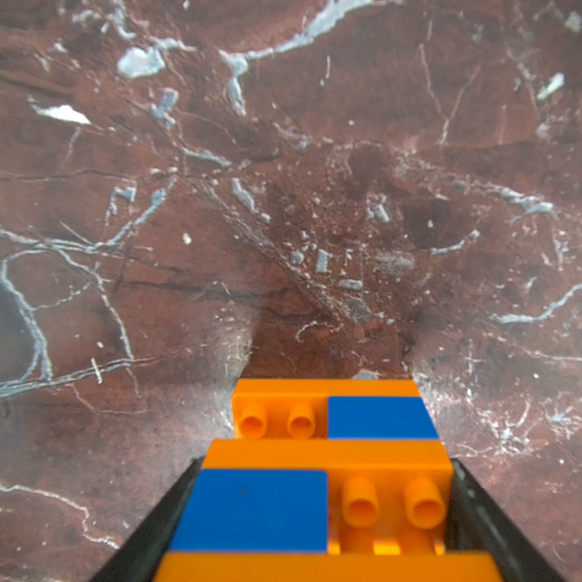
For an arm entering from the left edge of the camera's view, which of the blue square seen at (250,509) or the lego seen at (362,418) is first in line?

The blue square

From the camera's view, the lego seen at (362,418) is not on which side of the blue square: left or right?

Left

